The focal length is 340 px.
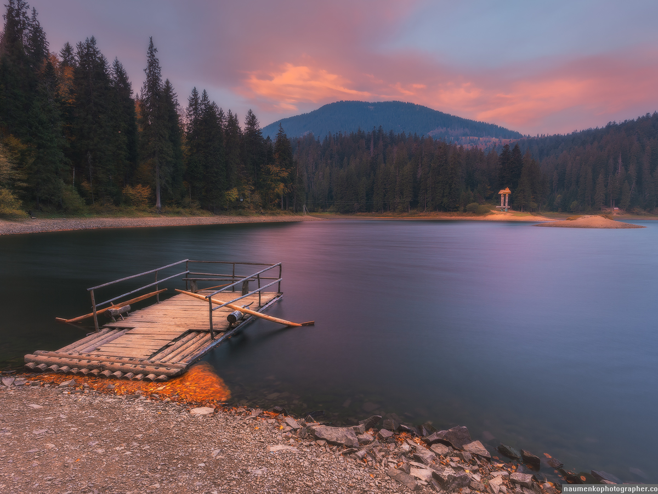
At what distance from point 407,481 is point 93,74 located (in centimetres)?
7405

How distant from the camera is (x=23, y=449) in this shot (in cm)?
465

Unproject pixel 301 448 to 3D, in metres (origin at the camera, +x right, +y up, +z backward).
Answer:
(-0.40, -2.94, -4.97)

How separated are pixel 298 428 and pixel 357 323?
22.0ft

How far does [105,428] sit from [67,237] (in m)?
40.1

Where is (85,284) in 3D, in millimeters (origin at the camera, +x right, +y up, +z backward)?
(-12181, -1884, -17225)

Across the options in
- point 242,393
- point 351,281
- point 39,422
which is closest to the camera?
point 39,422

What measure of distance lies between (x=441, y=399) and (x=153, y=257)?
83.4 feet

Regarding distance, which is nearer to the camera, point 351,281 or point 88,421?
point 88,421

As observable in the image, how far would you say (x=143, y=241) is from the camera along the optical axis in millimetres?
36592

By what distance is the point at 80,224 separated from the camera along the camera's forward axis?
47.2 m

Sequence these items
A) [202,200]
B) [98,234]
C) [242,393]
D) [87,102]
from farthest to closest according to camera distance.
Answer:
[202,200] → [87,102] → [98,234] → [242,393]

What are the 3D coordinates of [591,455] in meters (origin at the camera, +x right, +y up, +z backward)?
(4.18, -3.32, -5.34)

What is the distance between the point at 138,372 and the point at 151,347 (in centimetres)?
141

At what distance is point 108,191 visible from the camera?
178 ft

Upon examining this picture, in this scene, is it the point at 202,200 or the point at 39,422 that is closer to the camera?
the point at 39,422

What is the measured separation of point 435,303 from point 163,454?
12.4m

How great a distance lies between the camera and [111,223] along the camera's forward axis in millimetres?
50932

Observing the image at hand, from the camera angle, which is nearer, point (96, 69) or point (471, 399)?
point (471, 399)

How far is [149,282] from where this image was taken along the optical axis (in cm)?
1889

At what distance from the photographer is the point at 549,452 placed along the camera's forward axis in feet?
17.6

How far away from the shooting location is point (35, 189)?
1788 inches

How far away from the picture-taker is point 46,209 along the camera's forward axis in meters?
47.0
